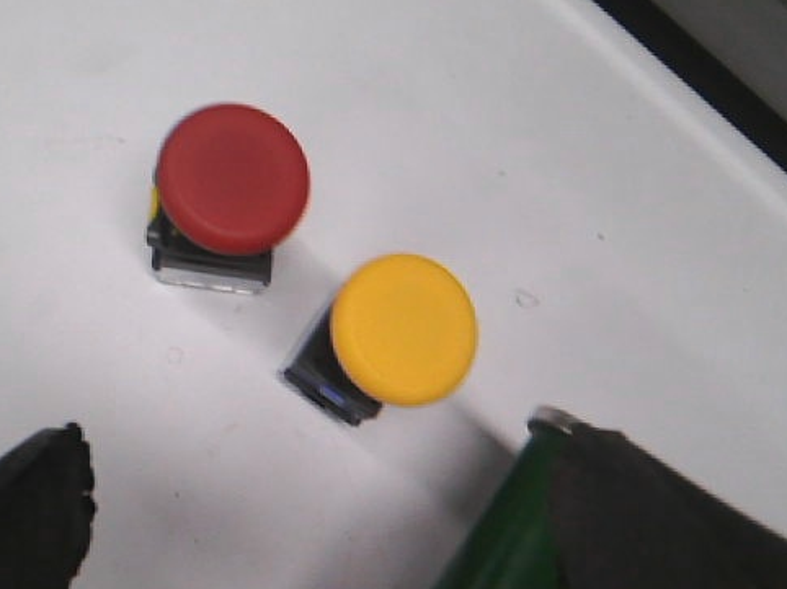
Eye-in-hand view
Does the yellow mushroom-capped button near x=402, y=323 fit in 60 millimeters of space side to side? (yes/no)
Yes.

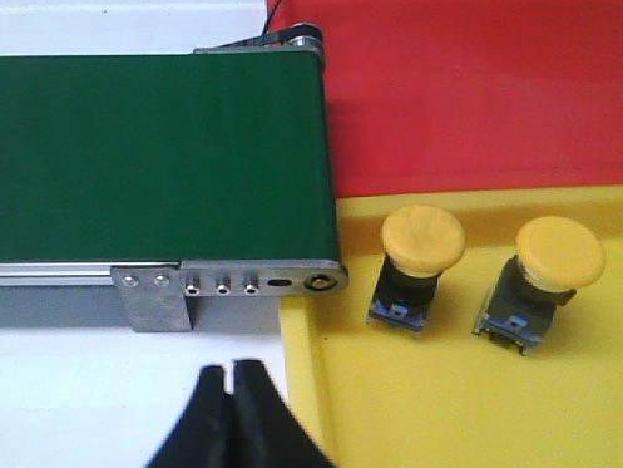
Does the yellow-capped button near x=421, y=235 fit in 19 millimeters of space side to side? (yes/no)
No.

